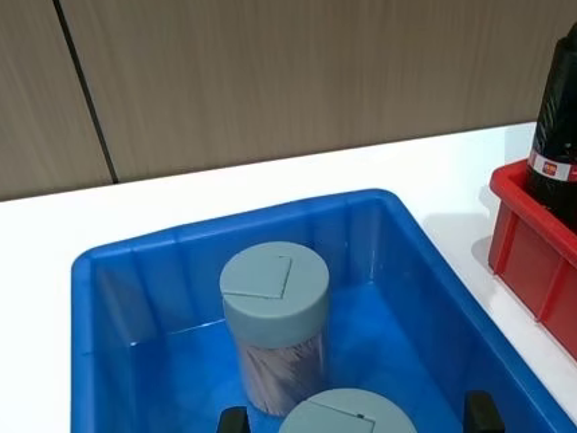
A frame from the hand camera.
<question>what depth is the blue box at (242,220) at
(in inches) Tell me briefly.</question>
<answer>Measured from the camera, the blue box at (242,220) is 11.5in away.</answer>
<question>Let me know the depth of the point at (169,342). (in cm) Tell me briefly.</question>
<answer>The point at (169,342) appears at a camera distance of 31.0cm.</answer>
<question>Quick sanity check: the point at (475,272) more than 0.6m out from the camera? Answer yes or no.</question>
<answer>No</answer>
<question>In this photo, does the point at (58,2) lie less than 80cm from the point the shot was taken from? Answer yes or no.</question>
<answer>Yes</answer>
